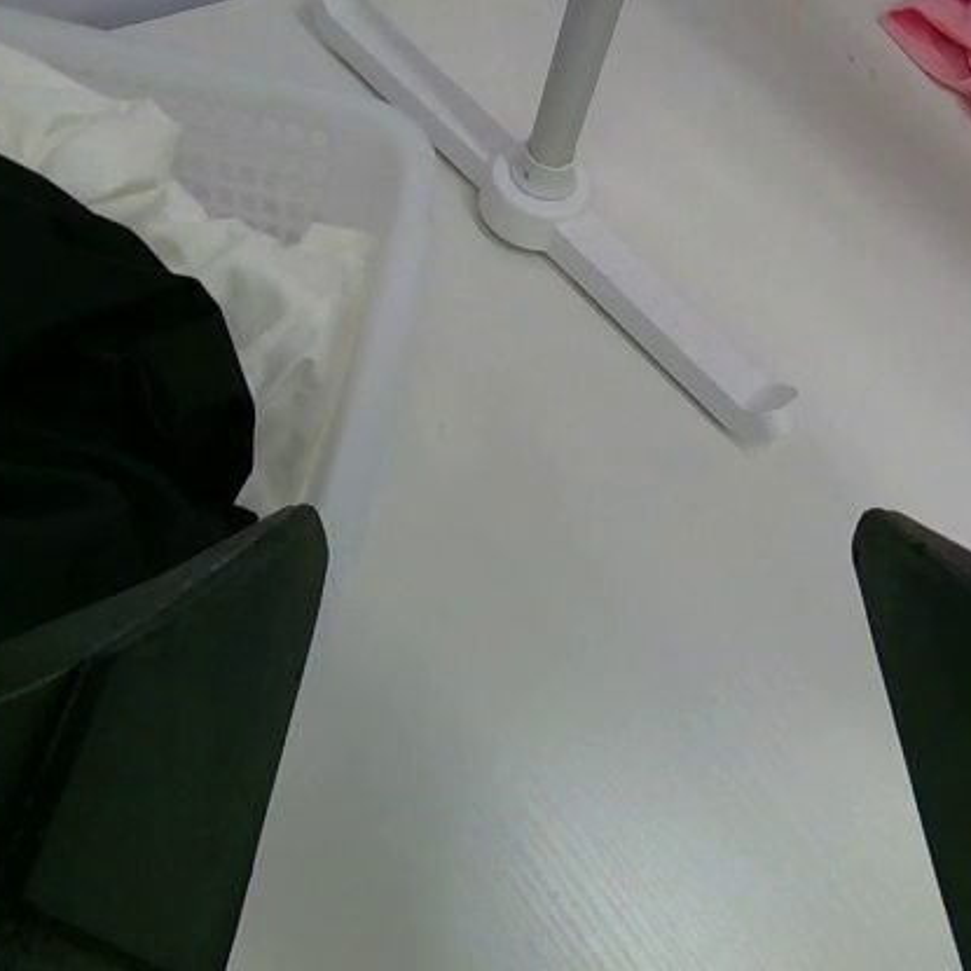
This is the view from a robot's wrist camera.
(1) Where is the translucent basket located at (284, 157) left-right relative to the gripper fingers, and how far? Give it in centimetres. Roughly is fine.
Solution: 14 to the left
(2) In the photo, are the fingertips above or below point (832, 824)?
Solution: above
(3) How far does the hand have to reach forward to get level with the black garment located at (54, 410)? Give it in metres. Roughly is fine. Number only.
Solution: 0.09
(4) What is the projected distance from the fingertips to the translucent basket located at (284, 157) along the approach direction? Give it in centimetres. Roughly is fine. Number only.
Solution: 26
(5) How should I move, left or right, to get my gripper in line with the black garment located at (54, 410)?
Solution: left
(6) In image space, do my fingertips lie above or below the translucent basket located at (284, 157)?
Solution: below
